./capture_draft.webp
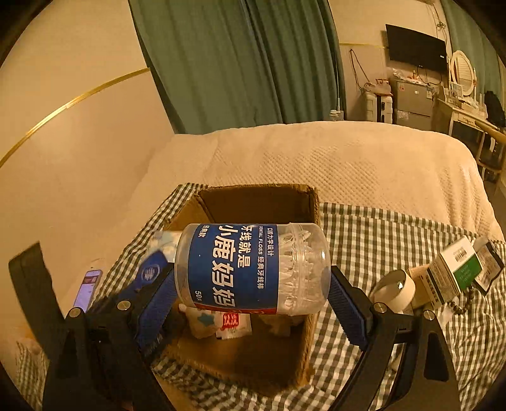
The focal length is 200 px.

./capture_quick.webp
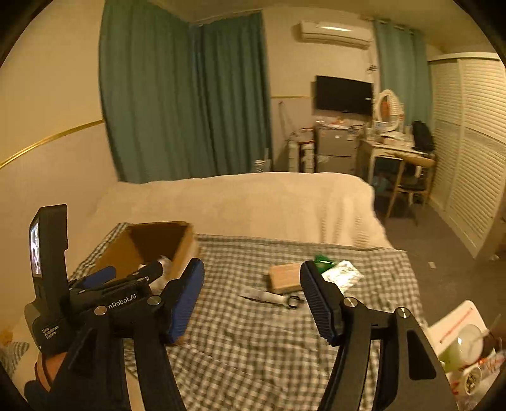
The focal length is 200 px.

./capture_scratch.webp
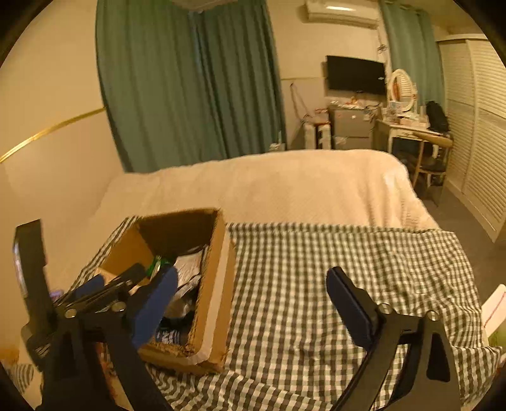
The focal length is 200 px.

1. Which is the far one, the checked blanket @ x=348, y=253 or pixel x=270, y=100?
Pixel x=270, y=100
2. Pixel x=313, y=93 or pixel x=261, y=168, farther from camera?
Pixel x=313, y=93
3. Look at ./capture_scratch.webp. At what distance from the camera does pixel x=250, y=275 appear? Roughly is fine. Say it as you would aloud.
Thirty-eight centimetres
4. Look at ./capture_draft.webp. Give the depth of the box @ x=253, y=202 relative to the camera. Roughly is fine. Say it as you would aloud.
Thirty-two centimetres
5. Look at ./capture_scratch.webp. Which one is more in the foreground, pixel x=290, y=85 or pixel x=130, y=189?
Pixel x=130, y=189
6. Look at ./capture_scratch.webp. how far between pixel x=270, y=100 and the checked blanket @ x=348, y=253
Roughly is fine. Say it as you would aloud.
Two hundred centimetres
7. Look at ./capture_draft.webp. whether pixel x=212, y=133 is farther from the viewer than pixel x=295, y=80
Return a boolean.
False
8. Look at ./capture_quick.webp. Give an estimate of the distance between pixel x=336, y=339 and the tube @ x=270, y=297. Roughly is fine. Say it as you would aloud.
Thirty-seven centimetres
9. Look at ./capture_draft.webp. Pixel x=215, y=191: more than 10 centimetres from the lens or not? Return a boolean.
True
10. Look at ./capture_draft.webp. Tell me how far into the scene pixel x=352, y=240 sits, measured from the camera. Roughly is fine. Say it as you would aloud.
Thirty-three centimetres
